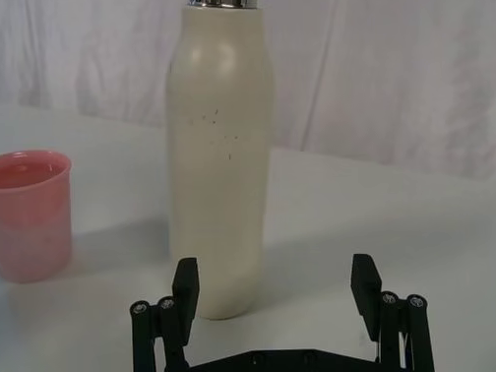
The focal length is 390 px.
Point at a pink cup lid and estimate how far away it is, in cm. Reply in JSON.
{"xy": [22, 212], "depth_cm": 26.1}
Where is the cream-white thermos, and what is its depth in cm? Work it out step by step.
Pixel: (218, 151)
Endpoints: (167, 141), (270, 141)
Size in pixels = 270 - 167 = 103 px
True size ≈ 6.3 cm
Depth = focal length × true size / size in pixels = 390 × 6.3 / 103 = 23.9 cm
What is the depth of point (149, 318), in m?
0.15
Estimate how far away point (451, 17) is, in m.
0.51
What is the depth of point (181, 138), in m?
0.22
